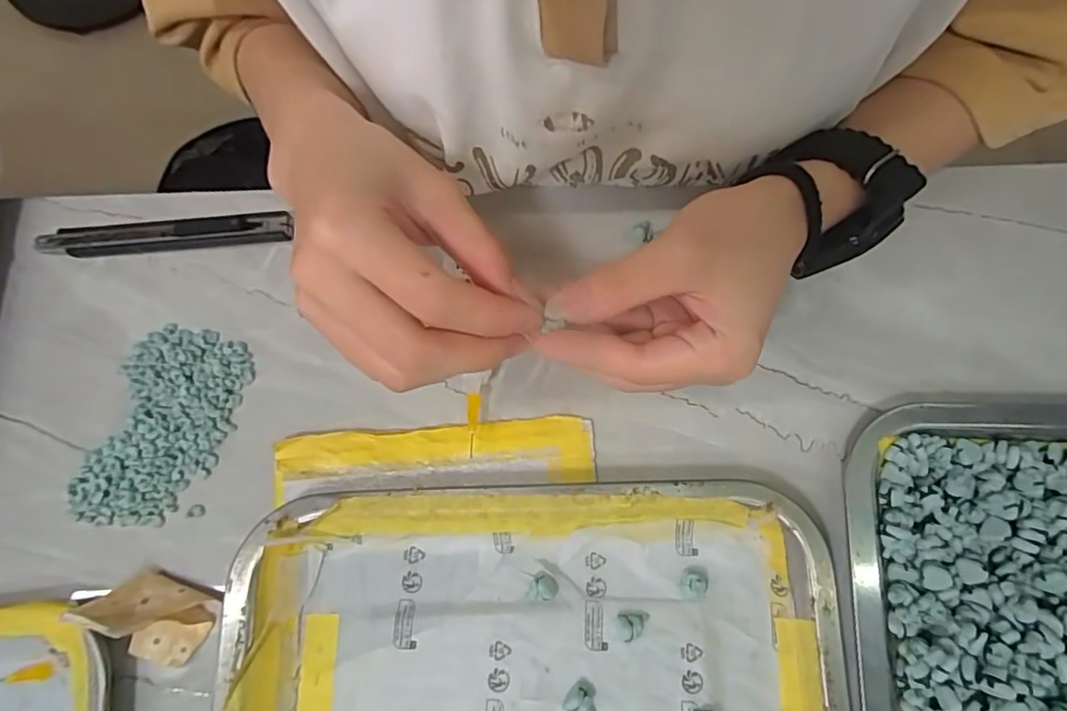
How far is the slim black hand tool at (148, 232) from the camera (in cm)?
30.1
